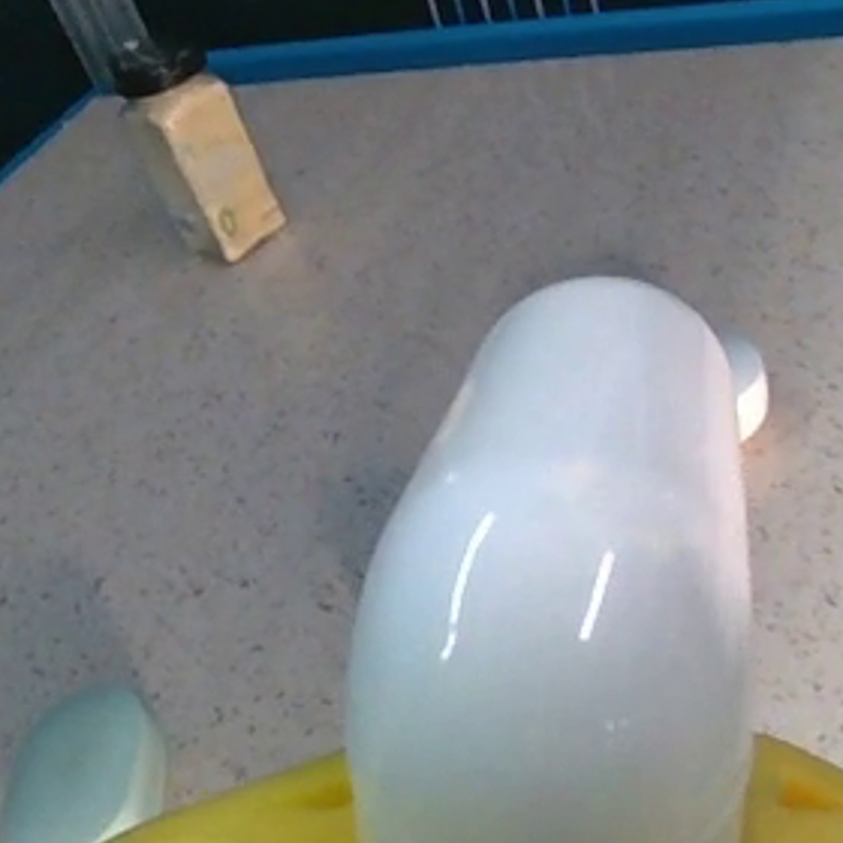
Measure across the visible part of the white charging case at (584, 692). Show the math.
Real size ≈ 2.0 cm
Opposite edges: (347, 692), (748, 692)
Size in pixels = 748 - 347 = 401 px
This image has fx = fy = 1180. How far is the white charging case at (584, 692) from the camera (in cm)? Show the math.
Distance = focal length · real size / size in pixels = 1180 · 2.0 / 401 = 5.9 cm
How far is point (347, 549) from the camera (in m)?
0.412
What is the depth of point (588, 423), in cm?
6.7
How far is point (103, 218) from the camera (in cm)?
66.0
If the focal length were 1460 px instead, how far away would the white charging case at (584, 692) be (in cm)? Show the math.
Distance = focal length · real size / size in pixels = 1460 · 2.0 / 401 = 7.3 cm
